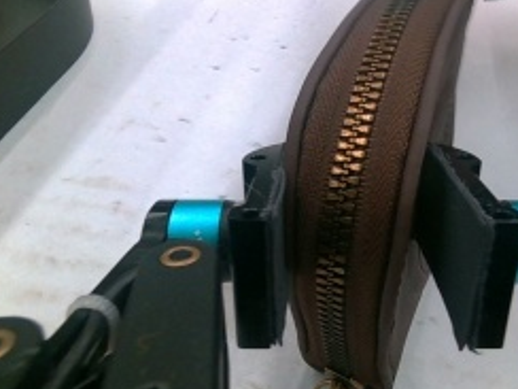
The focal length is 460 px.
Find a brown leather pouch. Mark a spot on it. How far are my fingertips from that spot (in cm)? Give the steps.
Where the fingertips would meet: pixel (355, 209), depth ≈ 11.4 cm
Brown leather pouch: pixel (374, 109), depth ≈ 9.0 cm
Ahead = object depth − fingertip depth = 9.0 − 11.4 = -2.4 cm
Right of the fingertips ≈ 0.2 cm
Down from the fingertips ≈ -2.1 cm
Total distance = √(ahead² + right² + down²) = √((-2.4)² + 0.2² + (-2.1)²) = 3.2 cm
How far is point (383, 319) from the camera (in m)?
0.09
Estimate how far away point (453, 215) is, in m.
0.08
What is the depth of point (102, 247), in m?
0.15
